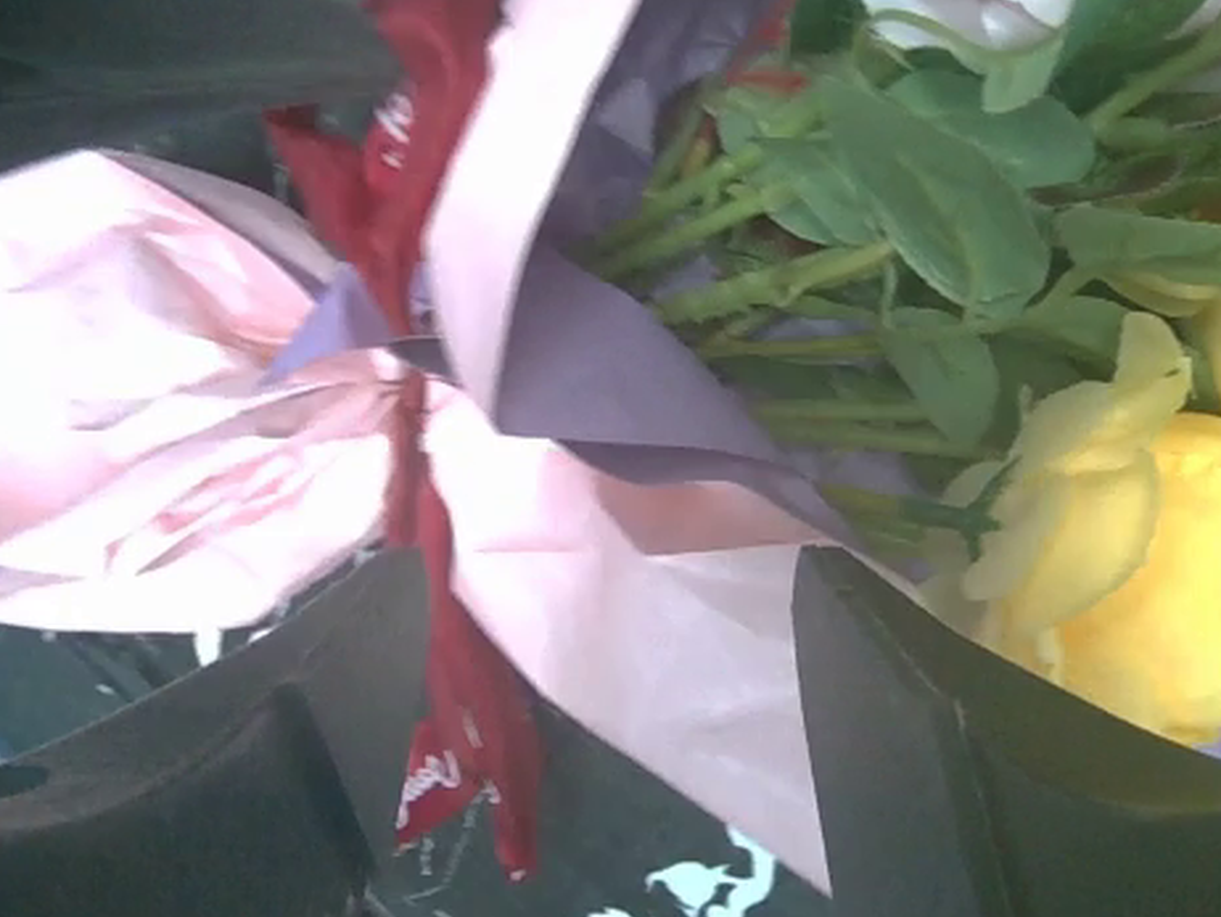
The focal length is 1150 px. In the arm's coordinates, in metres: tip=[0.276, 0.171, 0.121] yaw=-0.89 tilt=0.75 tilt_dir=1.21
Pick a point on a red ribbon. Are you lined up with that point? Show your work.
Red ribbon: pixel (368, 183)
Where the gripper would land if lowered vertically: (656, 491)
Gap right in the picture ≈ -0.075 m
Gap up in the picture ≈ 0.044 m
Picture right, in the arm's axes = (cos(yaw), sin(yaw)) = (cos(-0.89), sin(-0.89)) = (0.629, -0.777)
Picture up, in the arm's axes = (-sin(yaw), cos(yaw)) = (0.777, 0.629)
Move = gap right * picture right + gap up * picture up = -0.075 * (0.629, -0.777) + 0.044 * (0.777, 0.629) = (-0.013, 0.086) m
Target = tip + move = (0.276, 0.171) + (-0.013, 0.086) = (0.263, 0.257) m
Distance to move = sqrt((-0.013)^2 + 0.086^2) = 0.087 m
Lined up (within 0.02 m)? 0.087 >= 0.02, so no
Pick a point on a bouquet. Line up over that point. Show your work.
Bouquet: pixel (1029, 191)
Where the gripper would land if lowered vertically: (656, 491)
Gap right in the picture ≈ 0.051 m
Gap up in the picture ≈ 0.046 m
Picture right, in the arm's axes = (cos(yaw), sin(yaw)) = (cos(-0.89), sin(-0.89)) = (0.629, -0.777)
Picture up, in the arm's axes = (-sin(yaw), cos(yaw)) = (0.777, 0.629)
Move = gap right * picture right + gap up * picture up = 0.051 * (0.629, -0.777) + 0.046 * (0.777, 0.629) = (0.068, -0.011) m
Target = tip + move = (0.276, 0.171) + (0.068, -0.011) = (0.344, 0.160) m
Distance to move = sqrt(0.068^2 + (-0.011)^2) = 0.069 m
Lined up before the move (within 0.02 m)? 0.069 >= 0.02, so no
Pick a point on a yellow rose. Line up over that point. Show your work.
Yellow rose: pixel (1113, 593)
Where the gripper would land if lowered vertically: (656, 491)
Gap right in the picture ≈ 0.066 m
Gap up in the picture ≈ 0.001 m
Picture right, in the arm's axes = (cos(yaw), sin(yaw)) = (cos(-0.89), sin(-0.89)) = (0.629, -0.777)
Picture up, in the arm's axes = (-sin(yaw), cos(yaw)) = (0.777, 0.629)
Move = gap right * picture right + gap up * picture up = 0.066 * (0.629, -0.777) + 0.001 * (0.777, 0.629) = (0.042, -0.051) m
Target = tip + move = (0.276, 0.171) + (0.042, -0.051) = (0.318, 0.120) m
Distance to move = sqrt(0.042^2 + (-0.051)^2) = 0.066 m
Lined up before the move (within 0.02 m)? 0.066 >= 0.02, so no
